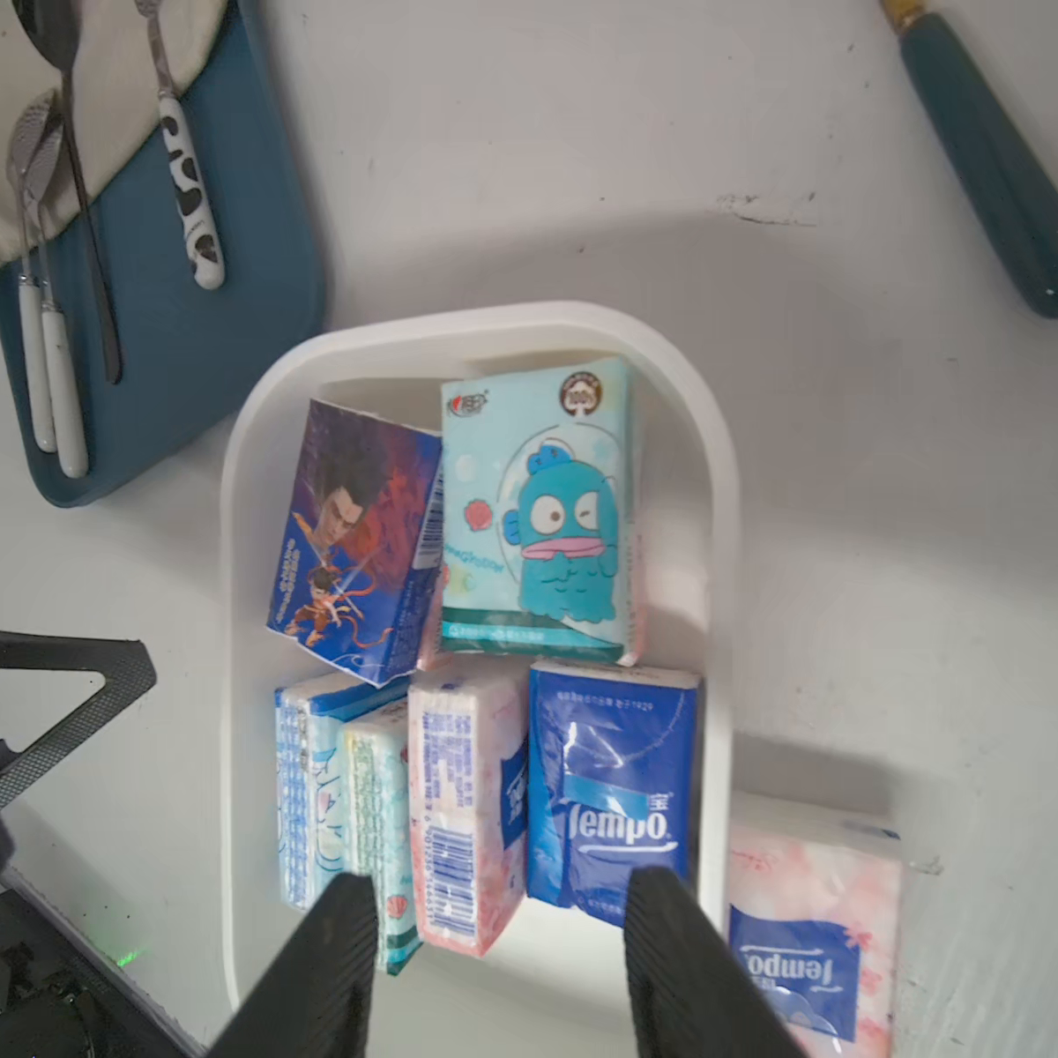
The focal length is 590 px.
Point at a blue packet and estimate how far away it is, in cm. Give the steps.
Position in the image: (612, 743)
Edge pixels: (606, 920), (615, 668)
Span in the image = √((615 - 606)² + (920 - 668)²) = 252 px
True span ≈ 6.4 cm
Distance from the camera = focal length · true span / span in the image = 590 · 6.4 / 252 = 15.0 cm
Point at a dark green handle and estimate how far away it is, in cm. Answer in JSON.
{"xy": [1035, 233], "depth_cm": 14.3}
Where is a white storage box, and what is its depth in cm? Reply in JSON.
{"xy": [541, 1001], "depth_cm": 21.8}
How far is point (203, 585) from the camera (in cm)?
29.7
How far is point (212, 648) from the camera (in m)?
0.297
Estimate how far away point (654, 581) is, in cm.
19.7
